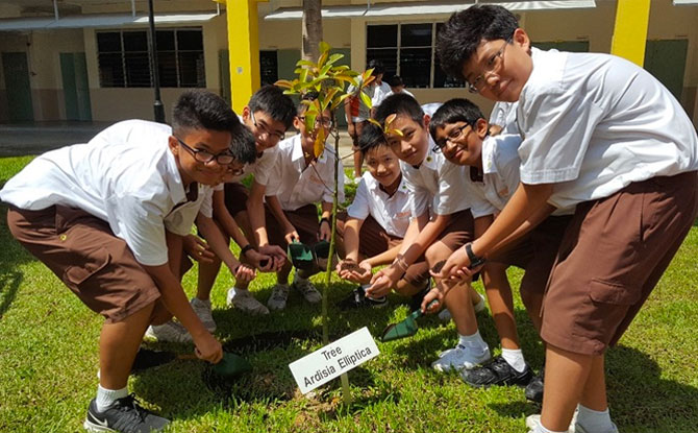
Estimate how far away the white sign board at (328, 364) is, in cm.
208.0
